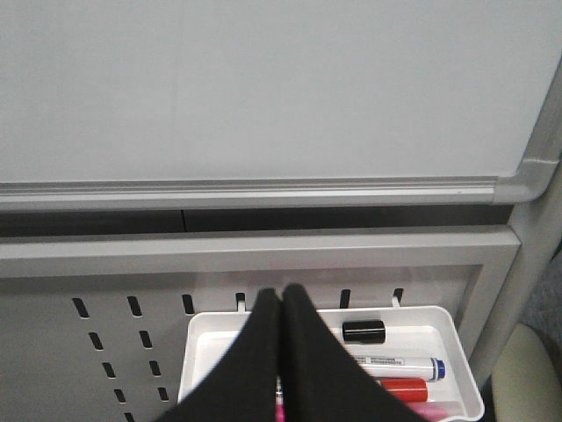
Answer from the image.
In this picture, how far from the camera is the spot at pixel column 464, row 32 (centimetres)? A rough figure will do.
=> Looks like 23 centimetres.
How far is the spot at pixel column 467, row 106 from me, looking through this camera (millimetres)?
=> Around 252 millimetres.
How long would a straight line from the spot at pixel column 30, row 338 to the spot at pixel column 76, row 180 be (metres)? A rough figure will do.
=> About 0.16 metres.
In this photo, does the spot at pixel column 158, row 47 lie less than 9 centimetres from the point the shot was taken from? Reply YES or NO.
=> NO.
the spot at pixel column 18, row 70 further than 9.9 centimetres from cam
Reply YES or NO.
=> YES.
